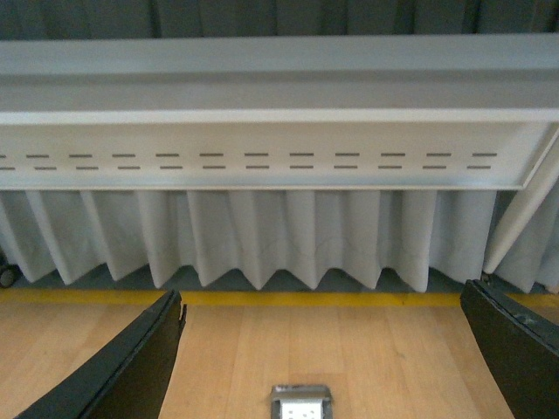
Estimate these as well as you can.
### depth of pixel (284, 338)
approximately 0.788 metres

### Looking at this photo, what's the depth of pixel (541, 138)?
approximately 0.658 metres

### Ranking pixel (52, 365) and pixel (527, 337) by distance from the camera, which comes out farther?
pixel (52, 365)

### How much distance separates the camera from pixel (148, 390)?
approximately 0.079 metres

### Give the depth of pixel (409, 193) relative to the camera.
approximately 0.770 metres

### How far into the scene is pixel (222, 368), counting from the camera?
approximately 0.722 metres

